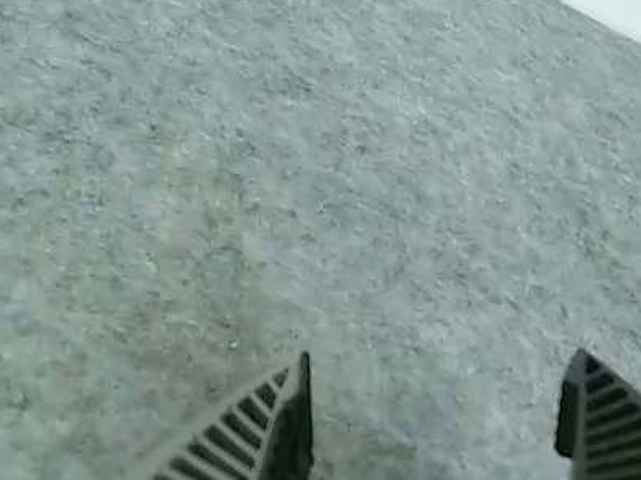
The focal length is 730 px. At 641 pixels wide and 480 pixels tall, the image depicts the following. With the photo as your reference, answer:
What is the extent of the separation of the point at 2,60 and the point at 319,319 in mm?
106

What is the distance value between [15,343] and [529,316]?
0.15 m

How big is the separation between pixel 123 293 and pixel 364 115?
0.328 ft

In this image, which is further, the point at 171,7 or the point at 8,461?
the point at 171,7

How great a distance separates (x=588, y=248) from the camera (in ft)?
0.85

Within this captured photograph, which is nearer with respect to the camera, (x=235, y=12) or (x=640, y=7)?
(x=235, y=12)

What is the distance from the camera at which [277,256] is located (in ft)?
0.67

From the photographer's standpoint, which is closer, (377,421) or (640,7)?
(377,421)

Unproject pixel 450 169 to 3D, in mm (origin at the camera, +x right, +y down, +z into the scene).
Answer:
(44, -24, 246)

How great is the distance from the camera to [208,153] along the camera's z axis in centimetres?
20.8

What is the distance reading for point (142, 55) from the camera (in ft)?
0.69

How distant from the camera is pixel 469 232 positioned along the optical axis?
9.33 inches

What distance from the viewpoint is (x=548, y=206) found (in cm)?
25.8

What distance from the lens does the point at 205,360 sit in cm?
18.3

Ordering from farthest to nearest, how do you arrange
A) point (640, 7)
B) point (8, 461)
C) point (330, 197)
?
point (640, 7)
point (330, 197)
point (8, 461)

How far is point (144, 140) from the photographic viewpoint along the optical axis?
20.2cm

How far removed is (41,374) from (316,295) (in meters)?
0.07

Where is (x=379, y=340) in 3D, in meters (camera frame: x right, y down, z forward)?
(0.017, 0.029, 0.206)

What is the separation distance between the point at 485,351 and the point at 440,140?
75 mm

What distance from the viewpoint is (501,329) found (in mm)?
226

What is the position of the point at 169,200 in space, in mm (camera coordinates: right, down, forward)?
(-40, -10, 198)

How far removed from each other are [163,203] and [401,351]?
0.255 ft

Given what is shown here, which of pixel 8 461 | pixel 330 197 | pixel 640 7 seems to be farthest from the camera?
pixel 640 7
